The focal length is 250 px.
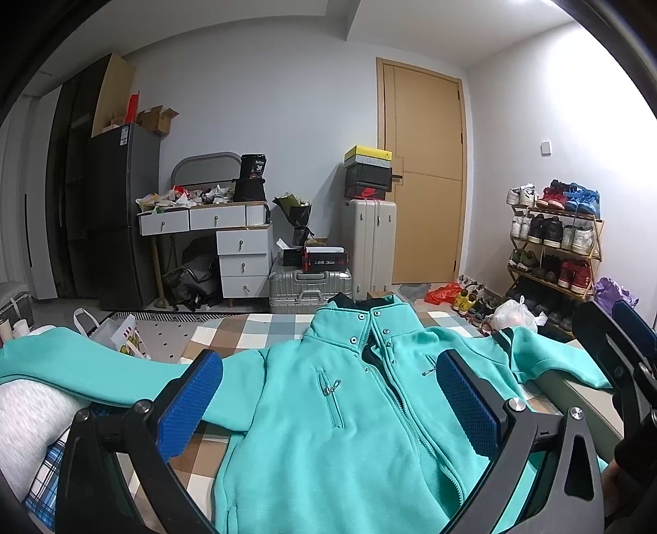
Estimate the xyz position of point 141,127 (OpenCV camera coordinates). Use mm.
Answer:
(-1239, -1004, 1098)

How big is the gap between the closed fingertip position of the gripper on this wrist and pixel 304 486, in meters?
0.174

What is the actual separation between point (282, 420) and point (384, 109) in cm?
202.0

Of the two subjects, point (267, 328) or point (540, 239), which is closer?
point (267, 328)

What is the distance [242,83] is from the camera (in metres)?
1.371

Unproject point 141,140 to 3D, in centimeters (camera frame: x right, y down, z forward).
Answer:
(-124.6, -92.7, 115.0)

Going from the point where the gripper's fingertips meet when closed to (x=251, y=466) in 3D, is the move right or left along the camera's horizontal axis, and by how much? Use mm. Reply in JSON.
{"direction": "left", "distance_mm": 78}

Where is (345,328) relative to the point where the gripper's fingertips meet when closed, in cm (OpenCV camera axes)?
(2.9, 5.3, 32.5)

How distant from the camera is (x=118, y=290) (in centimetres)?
129.2

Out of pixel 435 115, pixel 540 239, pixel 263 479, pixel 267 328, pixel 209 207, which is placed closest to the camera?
pixel 263 479

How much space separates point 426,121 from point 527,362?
1971 mm

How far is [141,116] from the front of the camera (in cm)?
119.4

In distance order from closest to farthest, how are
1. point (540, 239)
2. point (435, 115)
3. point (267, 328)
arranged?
point (267, 328) < point (540, 239) < point (435, 115)

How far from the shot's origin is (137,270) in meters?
1.291

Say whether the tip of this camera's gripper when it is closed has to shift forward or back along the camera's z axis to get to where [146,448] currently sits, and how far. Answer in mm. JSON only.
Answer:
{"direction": "back", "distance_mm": 87}

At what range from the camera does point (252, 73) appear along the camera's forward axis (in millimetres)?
1353

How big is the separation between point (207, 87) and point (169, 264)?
1.372 meters

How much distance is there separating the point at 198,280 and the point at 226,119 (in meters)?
1.152

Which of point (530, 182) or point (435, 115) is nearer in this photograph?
point (530, 182)

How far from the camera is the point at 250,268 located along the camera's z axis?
140.2 centimetres

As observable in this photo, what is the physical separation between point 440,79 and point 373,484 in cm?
250.8

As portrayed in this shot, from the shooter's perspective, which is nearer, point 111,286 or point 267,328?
point 267,328

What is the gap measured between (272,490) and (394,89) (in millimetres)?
2232

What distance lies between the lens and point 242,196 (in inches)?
52.51

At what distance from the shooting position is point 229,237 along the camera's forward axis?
1.325 meters

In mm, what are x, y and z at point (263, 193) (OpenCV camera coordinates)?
(-381, -498, 1373)

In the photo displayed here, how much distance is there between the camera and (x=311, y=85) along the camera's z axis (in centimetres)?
145.4
